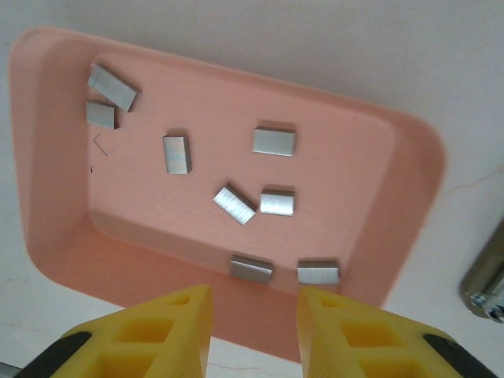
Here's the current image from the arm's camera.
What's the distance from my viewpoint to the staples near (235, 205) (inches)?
6.8 inches
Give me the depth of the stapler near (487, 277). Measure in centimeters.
15.9 centimeters
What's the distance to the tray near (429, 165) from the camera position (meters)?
0.118 meters
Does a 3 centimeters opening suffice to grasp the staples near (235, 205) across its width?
Yes
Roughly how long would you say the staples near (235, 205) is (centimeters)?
2.3 centimeters
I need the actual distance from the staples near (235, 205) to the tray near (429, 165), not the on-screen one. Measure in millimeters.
96 millimeters
